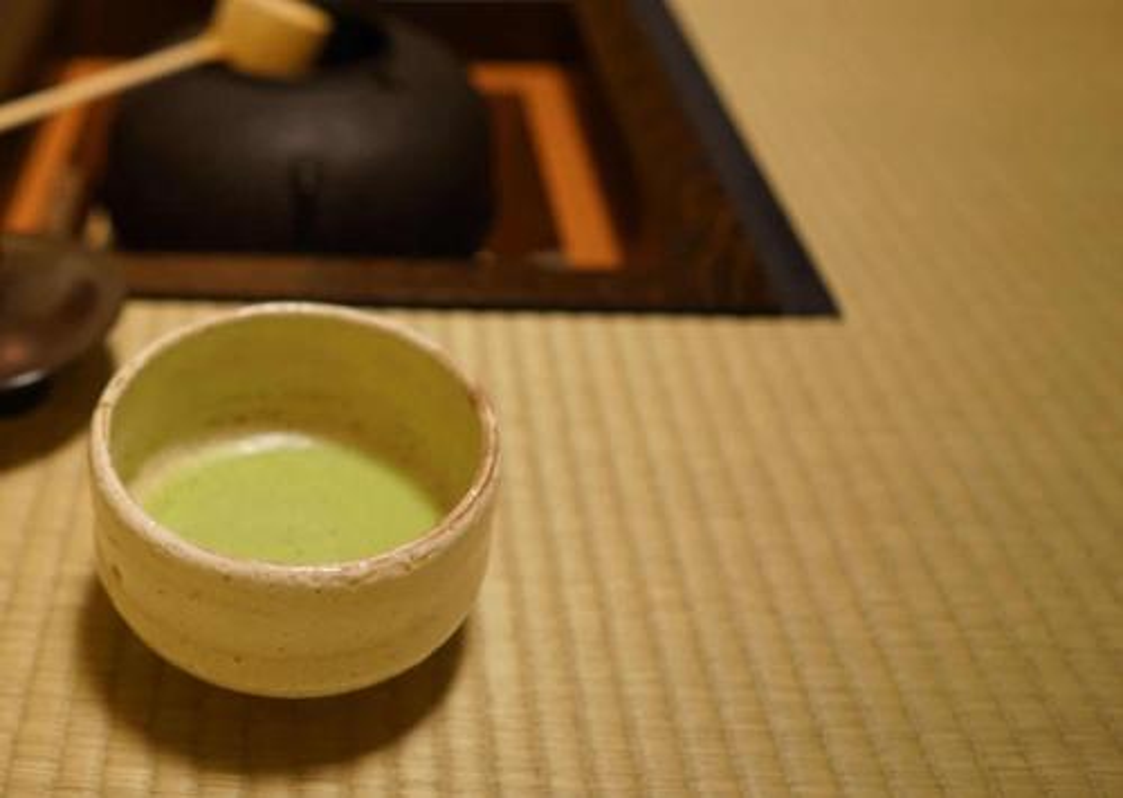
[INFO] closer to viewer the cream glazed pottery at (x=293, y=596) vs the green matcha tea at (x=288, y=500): cream glazed pottery
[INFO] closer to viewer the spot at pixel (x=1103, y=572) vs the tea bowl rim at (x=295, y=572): tea bowl rim at (x=295, y=572)
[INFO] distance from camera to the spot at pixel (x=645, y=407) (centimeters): 65
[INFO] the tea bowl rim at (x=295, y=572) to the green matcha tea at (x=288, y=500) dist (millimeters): 90
